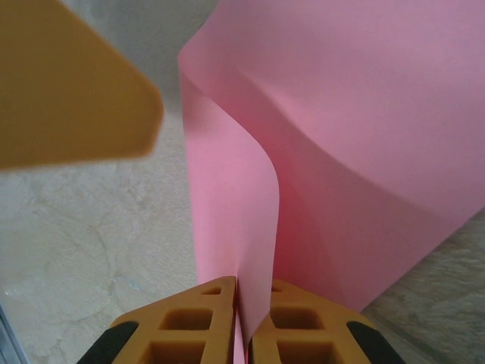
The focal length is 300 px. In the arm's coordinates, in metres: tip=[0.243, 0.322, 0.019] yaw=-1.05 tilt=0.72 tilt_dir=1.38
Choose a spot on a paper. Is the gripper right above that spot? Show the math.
Paper: at (364, 152)
Spot straight below the gripper: (257, 279)
Gap right in the image ≈ 0.034 m
Gap up in the image ≈ 0.041 m
Image right, in the arm's axes = (cos(yaw), sin(yaw)) = (cos(-1.05), sin(-1.05)) = (0.498, -0.867)
Image up, in the arm's axes = (-sin(yaw), cos(yaw)) = (0.867, 0.498)
Move = gap right × image right + gap up × image up = 0.034 × (0.498, -0.867) + 0.041 × (0.867, 0.498) = (0.052, -0.009) m
Goal = tip + move = (0.243, 0.322) + (0.052, -0.009) = (0.295, 0.313) m
Distance to move = √(0.052² + (-0.009)²) = 0.053 m
Lined up (within 0.02 m)? 0.053 ≥ 0.02, so no
